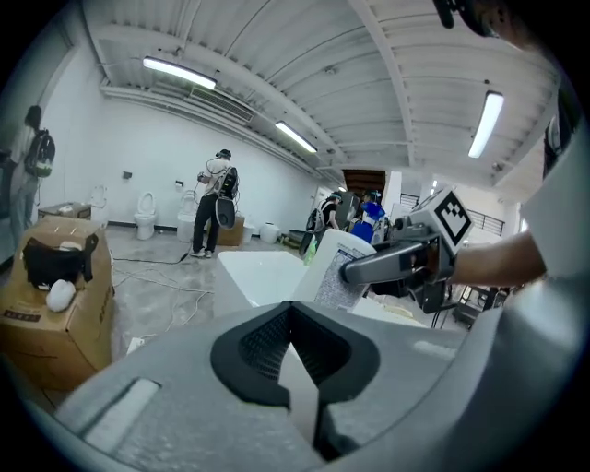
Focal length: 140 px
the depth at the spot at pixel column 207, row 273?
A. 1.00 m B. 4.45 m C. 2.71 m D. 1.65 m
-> D
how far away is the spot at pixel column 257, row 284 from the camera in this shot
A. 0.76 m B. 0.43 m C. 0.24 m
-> A
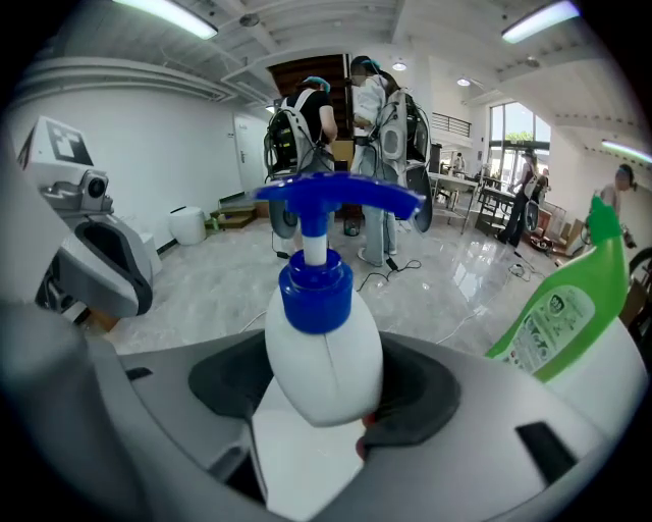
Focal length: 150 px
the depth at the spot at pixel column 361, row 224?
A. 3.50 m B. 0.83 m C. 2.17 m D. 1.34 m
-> C
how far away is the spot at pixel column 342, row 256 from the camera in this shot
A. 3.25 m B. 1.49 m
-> B
